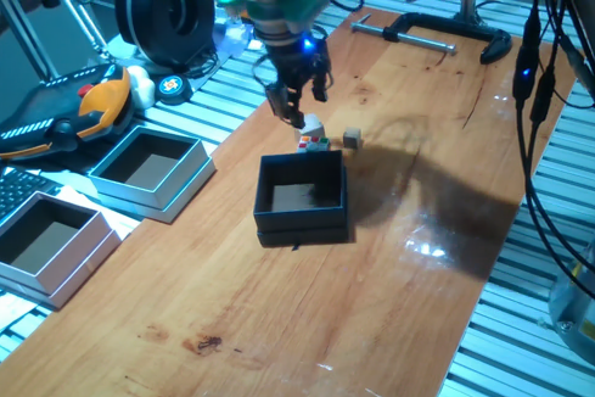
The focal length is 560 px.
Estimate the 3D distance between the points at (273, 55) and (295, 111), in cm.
9.9
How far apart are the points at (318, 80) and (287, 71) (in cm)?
10.2
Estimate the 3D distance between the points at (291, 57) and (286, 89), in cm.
8.1
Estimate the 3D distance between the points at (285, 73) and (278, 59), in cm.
2.6
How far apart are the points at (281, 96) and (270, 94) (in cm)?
1.7
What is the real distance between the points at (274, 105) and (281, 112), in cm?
1.8
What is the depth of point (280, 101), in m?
0.863
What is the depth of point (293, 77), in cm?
87.2
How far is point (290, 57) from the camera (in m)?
0.831
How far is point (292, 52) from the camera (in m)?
0.825
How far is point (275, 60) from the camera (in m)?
0.843
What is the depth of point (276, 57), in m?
0.837
